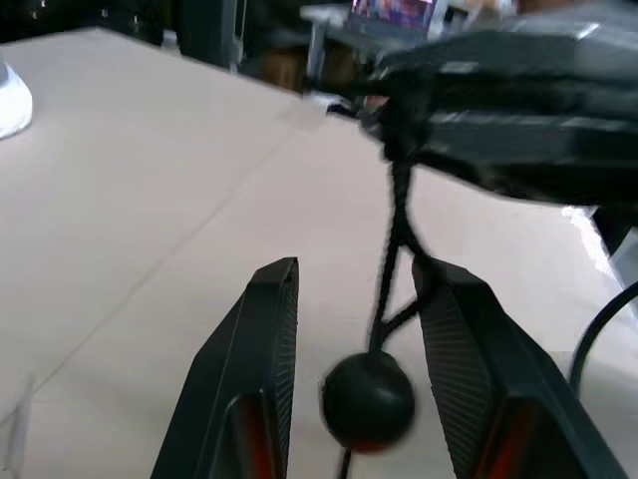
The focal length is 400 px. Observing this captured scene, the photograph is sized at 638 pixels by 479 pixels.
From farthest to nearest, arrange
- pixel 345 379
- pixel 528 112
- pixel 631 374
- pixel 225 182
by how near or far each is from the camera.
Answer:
pixel 225 182
pixel 631 374
pixel 345 379
pixel 528 112

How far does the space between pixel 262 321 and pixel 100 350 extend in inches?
7.54

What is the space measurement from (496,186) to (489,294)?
0.02 m

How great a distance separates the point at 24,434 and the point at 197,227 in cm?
17.6

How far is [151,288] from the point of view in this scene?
260 millimetres

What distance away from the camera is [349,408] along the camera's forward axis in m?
0.08

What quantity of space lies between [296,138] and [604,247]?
1.247 feet

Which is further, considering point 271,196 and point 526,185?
point 271,196

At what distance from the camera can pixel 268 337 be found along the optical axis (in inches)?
2.67

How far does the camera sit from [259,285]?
81 mm

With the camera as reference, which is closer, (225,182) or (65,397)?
(65,397)

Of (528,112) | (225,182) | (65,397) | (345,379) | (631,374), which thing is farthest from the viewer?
(225,182)

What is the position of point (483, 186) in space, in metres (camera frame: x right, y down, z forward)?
(0.030, -0.010, 0.071)

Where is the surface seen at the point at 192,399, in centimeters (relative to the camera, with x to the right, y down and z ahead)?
(-2.0, 2.5, 6.2)

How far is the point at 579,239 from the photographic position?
1.455 ft

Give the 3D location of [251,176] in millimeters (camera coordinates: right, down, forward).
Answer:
(-67, -64, 395)

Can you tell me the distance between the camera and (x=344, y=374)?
0.09 m

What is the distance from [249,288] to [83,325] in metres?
0.20

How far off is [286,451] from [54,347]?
20.0cm

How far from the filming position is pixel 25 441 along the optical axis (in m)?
0.18

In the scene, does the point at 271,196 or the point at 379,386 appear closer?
the point at 379,386

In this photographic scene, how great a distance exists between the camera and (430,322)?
0.09 meters

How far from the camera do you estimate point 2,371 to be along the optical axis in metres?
0.20
